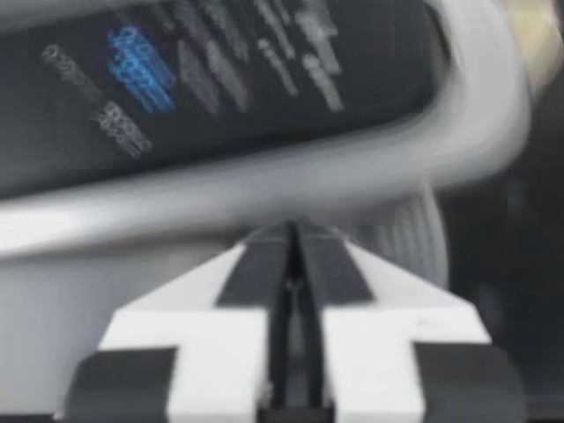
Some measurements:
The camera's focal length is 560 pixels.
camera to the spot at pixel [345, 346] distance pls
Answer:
6.2 centimeters
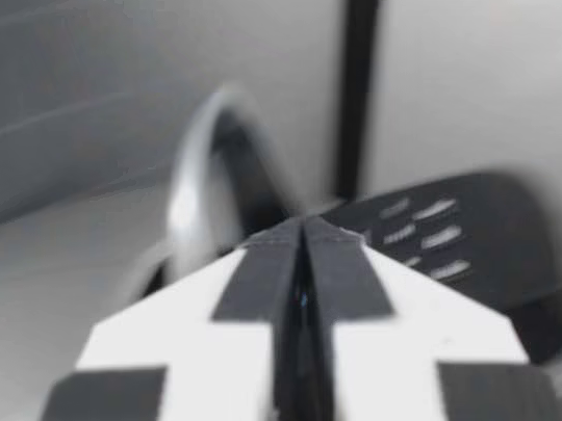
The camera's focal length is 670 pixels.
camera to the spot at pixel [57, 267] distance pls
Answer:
29.6 centimeters
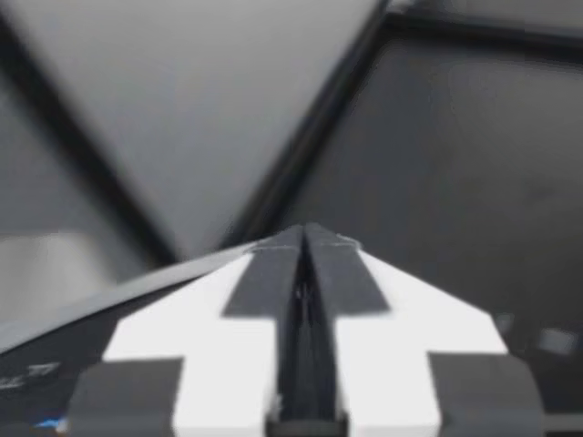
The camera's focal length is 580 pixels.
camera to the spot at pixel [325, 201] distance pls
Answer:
57.5 centimeters
